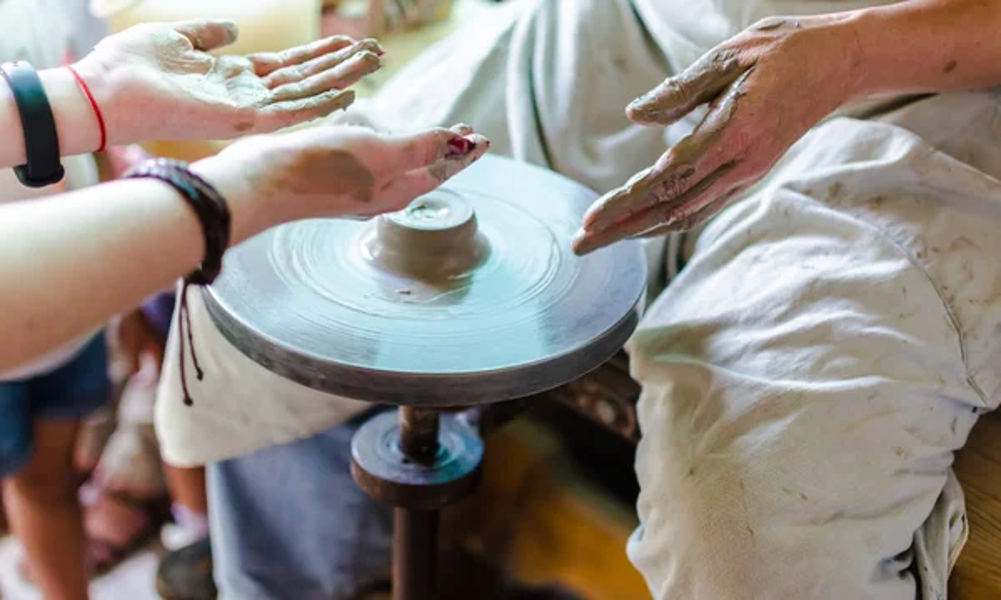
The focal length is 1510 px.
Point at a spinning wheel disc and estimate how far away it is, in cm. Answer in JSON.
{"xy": [436, 295], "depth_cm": 98.3}
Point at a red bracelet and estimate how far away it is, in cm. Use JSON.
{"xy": [92, 105], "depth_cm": 98.4}
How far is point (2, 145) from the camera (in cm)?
95.1
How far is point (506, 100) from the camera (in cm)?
122.1
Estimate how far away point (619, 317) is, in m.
0.97
